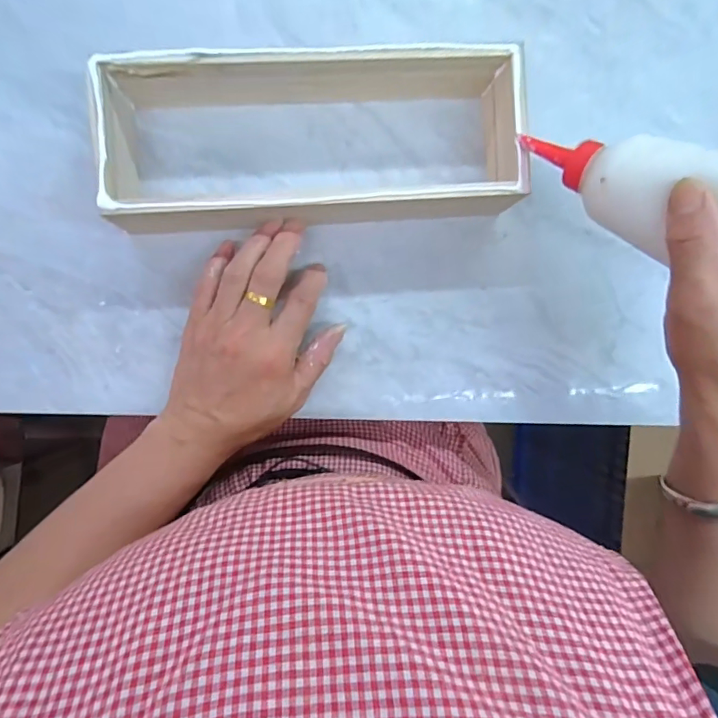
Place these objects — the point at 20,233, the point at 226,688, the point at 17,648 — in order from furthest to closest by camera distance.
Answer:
the point at 20,233 → the point at 17,648 → the point at 226,688

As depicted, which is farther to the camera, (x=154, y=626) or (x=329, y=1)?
(x=329, y=1)

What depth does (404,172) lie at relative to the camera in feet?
1.24

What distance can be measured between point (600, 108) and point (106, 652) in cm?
46.6

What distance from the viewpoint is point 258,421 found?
33.3cm

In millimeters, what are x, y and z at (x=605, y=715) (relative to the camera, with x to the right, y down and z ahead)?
(77, 111, 150)

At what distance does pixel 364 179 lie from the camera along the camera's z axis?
373 mm

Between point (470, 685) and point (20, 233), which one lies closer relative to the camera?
point (470, 685)

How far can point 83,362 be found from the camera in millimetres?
355

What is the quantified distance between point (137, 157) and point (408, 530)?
323 mm

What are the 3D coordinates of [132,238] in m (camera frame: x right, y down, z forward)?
(-0.163, -0.087, 0.349)

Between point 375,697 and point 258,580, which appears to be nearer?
point 375,697

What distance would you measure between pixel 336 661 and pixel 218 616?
4.2 cm

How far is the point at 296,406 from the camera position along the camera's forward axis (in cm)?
34.7

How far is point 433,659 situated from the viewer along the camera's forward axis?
153mm

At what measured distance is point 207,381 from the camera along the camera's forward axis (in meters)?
0.32

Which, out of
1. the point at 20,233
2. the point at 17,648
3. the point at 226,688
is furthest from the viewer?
the point at 20,233

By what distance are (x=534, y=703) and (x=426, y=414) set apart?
0.802 ft

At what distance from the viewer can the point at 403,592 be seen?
0.563 feet

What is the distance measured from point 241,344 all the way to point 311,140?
17.1 cm

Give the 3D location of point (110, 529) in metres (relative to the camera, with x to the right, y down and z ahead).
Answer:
(-0.147, 0.101, 0.286)

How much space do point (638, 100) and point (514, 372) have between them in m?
0.24

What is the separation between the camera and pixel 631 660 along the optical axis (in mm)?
167
